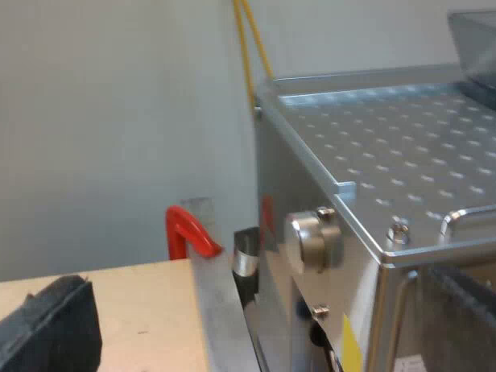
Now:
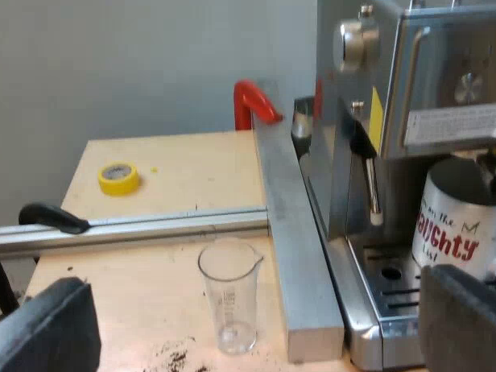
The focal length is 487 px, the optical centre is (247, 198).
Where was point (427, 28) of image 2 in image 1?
[414, 273]
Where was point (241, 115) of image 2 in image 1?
[175, 243]
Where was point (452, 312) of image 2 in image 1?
on the gripper
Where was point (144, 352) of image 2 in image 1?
out of view
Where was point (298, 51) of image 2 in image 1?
[233, 166]
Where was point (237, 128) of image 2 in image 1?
[170, 257]
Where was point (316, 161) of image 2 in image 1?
[266, 326]
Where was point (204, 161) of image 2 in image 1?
[133, 305]
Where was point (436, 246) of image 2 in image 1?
out of view
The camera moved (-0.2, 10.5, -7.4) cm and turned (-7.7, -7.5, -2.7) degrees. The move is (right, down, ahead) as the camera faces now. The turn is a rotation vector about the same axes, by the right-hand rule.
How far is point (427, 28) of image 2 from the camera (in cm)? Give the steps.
Same point in image 1: (414, 273)
Lens distortion: small
With the camera's turn undone = (414, 273) rotated by (7.7, 7.5, 2.7) degrees = (484, 219)
Shift in y = 219 - 28 = 191 px
Pixels from centre = 219 - 198 = 21 px
Depth = (focal length × move down - pixels from centre × move ahead) / shift = (487 × 10.5 - 21 × (-7.4)) / 191 = (5113.5 - (-155.4)) / 191 = 5268.9 / 191 = 27.6 cm
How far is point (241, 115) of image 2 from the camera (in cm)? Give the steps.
Same point in image 1: (175, 243)
Lens distortion: small
With the camera's turn undone = (175, 243) rotated by (7.7, 7.5, 2.7) degrees = (239, 175)
Shift in y = 175 - 115 = 60 px
Pixels from centre = 175 - 198 = -23 px
Depth = (focal length × move down - pixels from centre × move ahead) / shift = (487 × 10.5 - (-23) × (-7.4)) / 60 = (5113.5 - 170.2) / 60 = 4943.3 / 60 = 82.4 cm
